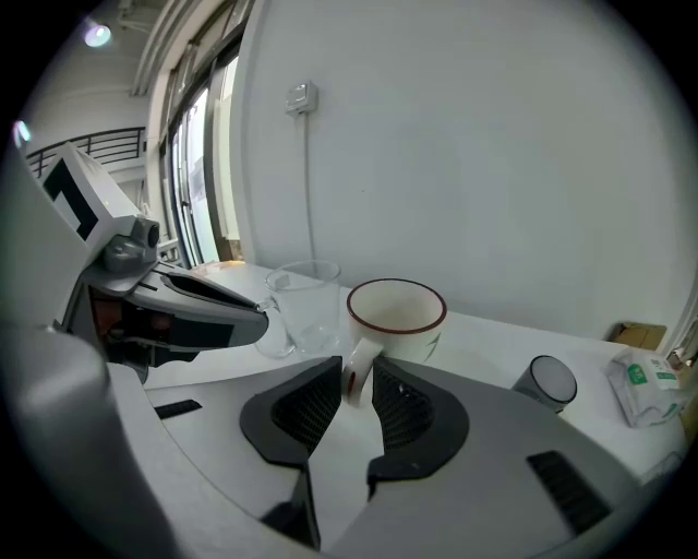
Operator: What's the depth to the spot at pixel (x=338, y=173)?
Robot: 37.6 cm
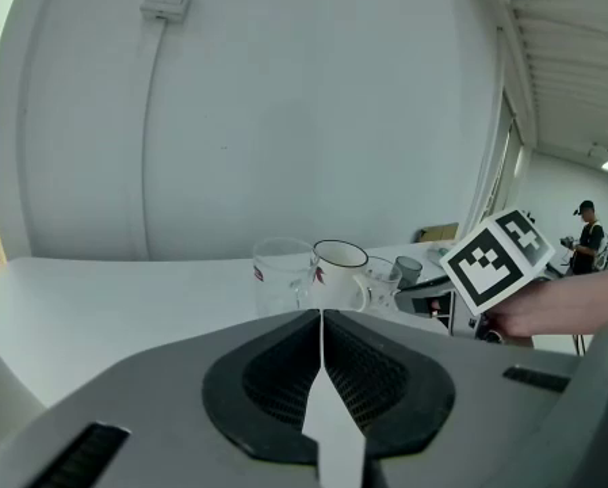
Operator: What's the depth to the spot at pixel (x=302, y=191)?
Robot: 52.5 cm
